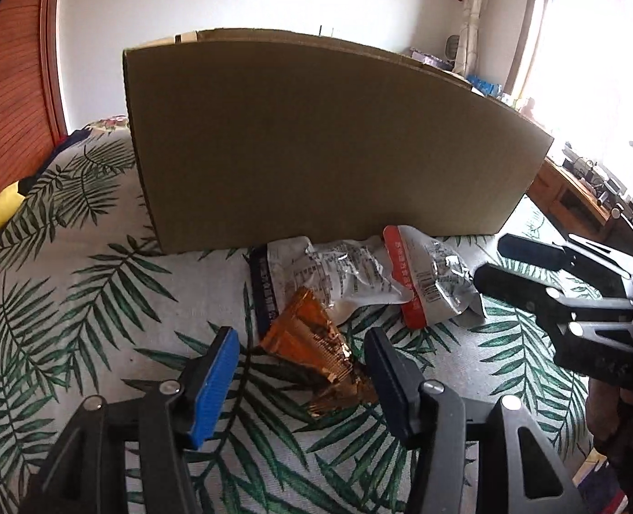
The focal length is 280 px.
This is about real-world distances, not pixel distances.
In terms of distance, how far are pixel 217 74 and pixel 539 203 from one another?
139.8 centimetres

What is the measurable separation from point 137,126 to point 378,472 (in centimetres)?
18.5

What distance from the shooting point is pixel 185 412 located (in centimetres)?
6.3

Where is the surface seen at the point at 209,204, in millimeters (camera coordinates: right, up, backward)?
(-56, 27, -136)

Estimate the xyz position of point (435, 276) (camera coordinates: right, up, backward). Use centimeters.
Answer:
(7.1, -1.1, -15.6)

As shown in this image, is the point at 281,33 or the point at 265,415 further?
the point at 281,33

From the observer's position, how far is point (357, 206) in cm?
16.5

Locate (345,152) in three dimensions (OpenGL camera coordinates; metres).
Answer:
(0.015, 0.052, -0.133)

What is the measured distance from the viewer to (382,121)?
0.400 ft

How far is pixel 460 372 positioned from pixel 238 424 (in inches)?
4.81

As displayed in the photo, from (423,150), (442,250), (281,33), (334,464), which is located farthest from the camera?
(281,33)

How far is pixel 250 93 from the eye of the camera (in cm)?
9.7

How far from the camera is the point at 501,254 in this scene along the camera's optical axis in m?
0.169

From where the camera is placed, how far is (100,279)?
13.1cm

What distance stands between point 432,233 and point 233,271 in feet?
0.505

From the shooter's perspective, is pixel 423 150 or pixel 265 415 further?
pixel 423 150

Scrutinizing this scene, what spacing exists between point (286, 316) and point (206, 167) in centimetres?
8.0

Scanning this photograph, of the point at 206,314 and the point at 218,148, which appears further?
the point at 206,314

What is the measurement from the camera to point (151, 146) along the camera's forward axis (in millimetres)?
101

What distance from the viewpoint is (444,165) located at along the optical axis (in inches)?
6.09

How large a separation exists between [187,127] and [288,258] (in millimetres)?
90

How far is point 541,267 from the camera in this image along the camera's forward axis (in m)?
0.144

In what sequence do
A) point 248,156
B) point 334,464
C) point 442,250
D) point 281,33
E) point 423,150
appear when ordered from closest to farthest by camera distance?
point 334,464 < point 248,156 < point 423,150 < point 442,250 < point 281,33
